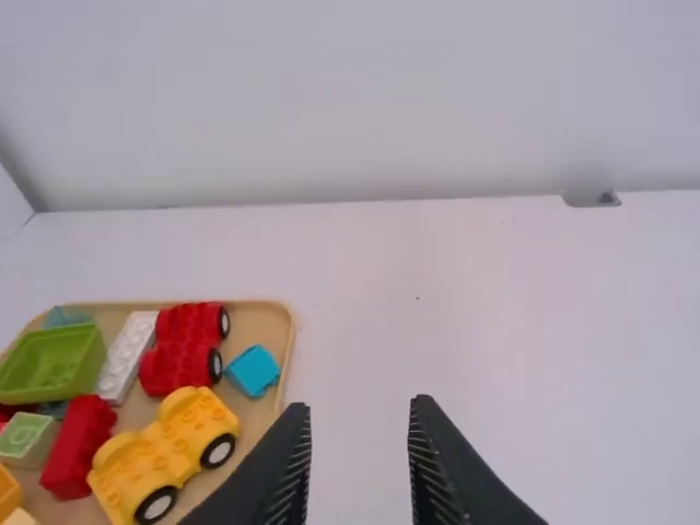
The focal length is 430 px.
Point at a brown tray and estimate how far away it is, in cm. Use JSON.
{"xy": [263, 323], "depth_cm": 41.0}
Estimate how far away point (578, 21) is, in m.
0.44
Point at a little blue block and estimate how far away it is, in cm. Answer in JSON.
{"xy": [254, 371], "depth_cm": 34.3}
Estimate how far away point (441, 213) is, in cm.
53.4
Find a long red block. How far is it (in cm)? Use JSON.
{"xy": [79, 448], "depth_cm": 29.3}
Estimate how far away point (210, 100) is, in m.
0.51
